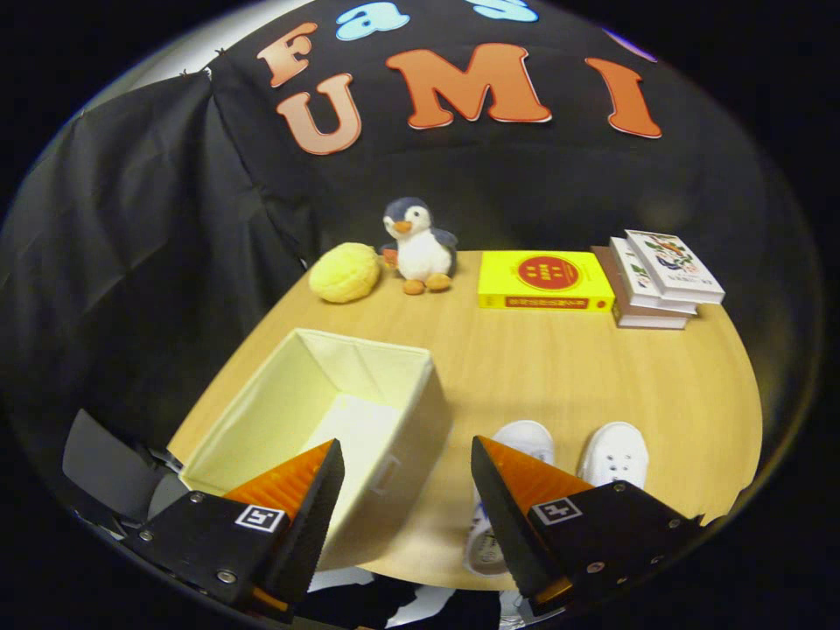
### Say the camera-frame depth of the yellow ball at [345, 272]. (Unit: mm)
592 mm

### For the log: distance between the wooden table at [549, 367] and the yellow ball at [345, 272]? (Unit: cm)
44.6 cm

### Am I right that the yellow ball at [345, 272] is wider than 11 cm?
Yes

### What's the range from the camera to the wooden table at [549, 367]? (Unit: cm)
38.4 cm

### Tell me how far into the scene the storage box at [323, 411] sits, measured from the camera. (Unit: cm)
39.1 cm

